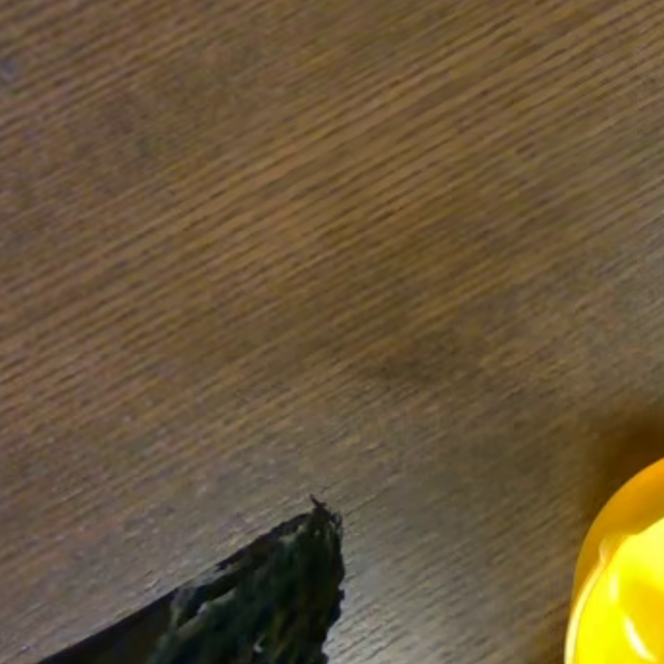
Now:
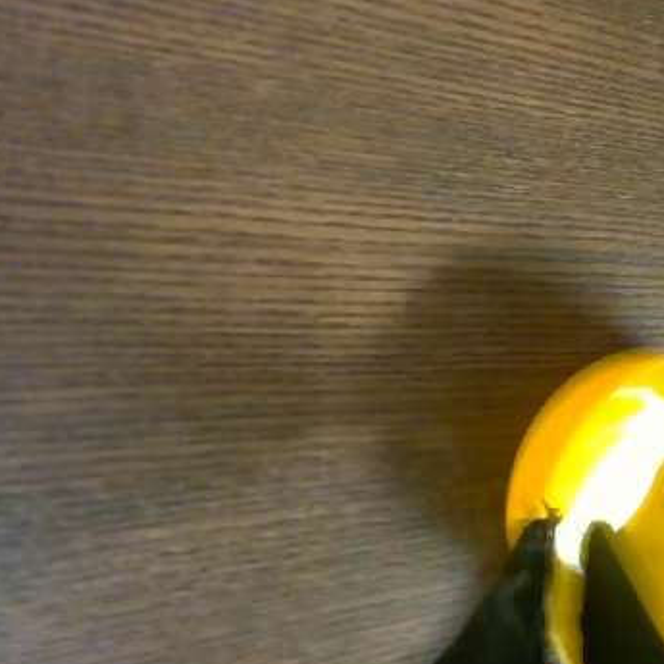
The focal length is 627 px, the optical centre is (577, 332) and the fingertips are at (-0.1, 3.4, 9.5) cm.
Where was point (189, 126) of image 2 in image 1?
[183, 123]
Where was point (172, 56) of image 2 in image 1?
[137, 75]
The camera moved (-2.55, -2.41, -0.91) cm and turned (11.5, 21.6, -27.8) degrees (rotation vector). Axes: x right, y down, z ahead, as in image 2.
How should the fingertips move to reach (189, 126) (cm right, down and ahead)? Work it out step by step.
Same point in image 1: (183, 123)
Lens distortion: small
Corrected for the turn = (183, 123) rotated by (-11.5, -21.6, 27.8) degrees = (-20, -52)
Shift in x = -20 − 189 = -209 px
Pixels from centre = -20 − 577 = -597 px
Depth = (focal length × move right − pixels from centre × move ahead) ÷ shift = (627 × (-2.55) − (-597) × (-0.91)) ÷ (-209) = (-1598.85 − 543.27) ÷ (-209) = -2142.12 ÷ (-209) = 10.2 cm
Right of the camera = (x − centre x) × depth ÷ focal length = (189 − 577) × 10.2 ÷ 627 = -6.3 cm
Down from the camera = (y − centre y) × depth ÷ focal length = (126 − 332) × 10.2 ÷ 627 = -3.4 cm
From the fingertips = (right, down, depth) − fingertips = (-6.3, -3.4, 10.2) − (-0.1, 3.4, 9.5) = (-6.2, -6.8, 0.7) cm
Would the fingertips close on that exact spot? no
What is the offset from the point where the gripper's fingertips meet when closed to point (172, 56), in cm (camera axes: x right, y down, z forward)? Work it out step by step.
Same point in image 1: (137, 75)
Lens distortion: small
Corrected for the turn = (137, 75) rotated by (-11.5, -21.6, 27.8) degrees = (-43, -131)
Shift in x = -43 − 172 = -215 px
Pixels from centre = -43 − 577 = -620 px
Depth = (focal length × move right − pixels from centre × move ahead) ÷ shift = (627 × (-2.55) − (-620) × (-0.91)) ÷ (-215) = (-1598.85 − 564.2) ÷ (-215) = -2163.05 ÷ (-215) = 10.1 cm
Right of the camera = (x − centre x) × depth ÷ focal length = (172 − 577) × 10.1 ÷ 627 = -6.5 cm
Down from the camera = (y − centre y) × depth ÷ focal length = (56 − 332) × 10.1 ÷ 627 = -4.4 cm
From the fingertips = (right, down, depth) − fingertips = (-6.5, -4.4, 10.1) − (-0.1, 3.4, 9.5) = (-6.4, -7.8, 0.6) cm
Would the fingertips close on that exact spot? no
